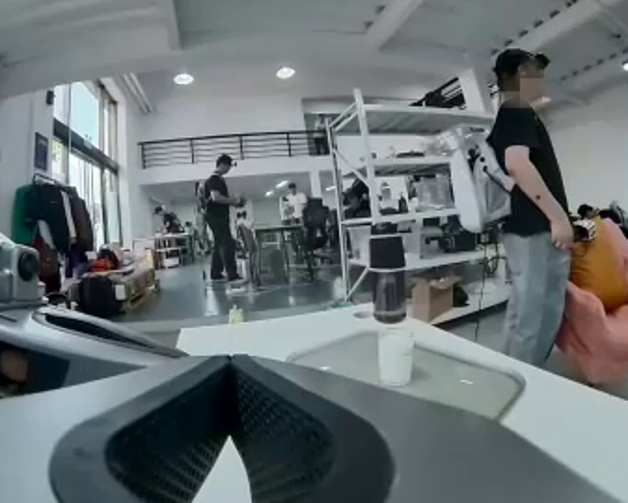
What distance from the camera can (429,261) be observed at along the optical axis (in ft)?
7.64

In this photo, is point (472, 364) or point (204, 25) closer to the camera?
point (472, 364)

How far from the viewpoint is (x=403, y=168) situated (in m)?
2.45

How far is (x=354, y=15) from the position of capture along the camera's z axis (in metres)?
2.25

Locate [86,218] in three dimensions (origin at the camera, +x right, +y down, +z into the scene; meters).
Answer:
(-2.813, -0.360, 2.764)

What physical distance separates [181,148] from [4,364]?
523.0cm

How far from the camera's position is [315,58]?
253.9cm

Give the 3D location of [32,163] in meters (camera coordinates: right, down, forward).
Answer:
(-3.244, -0.997, 2.141)

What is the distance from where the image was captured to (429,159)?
2.30 metres

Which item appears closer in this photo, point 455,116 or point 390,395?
point 390,395

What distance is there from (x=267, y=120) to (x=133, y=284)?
12.328 ft

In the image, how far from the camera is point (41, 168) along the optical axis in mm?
2335

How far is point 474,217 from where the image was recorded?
4.243 feet

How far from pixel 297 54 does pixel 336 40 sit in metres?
0.48

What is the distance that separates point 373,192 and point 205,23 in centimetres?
211.0

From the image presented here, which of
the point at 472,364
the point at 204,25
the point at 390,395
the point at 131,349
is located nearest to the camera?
the point at 390,395

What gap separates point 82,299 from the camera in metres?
1.95

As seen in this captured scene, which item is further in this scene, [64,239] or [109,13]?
[64,239]

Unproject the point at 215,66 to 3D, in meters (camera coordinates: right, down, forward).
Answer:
(-0.888, -1.824, 2.285)

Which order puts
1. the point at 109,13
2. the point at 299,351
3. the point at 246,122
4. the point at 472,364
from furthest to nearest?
the point at 246,122 → the point at 109,13 → the point at 299,351 → the point at 472,364

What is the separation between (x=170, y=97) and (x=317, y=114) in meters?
2.81

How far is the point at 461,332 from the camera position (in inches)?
92.51

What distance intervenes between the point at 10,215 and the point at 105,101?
11.474ft
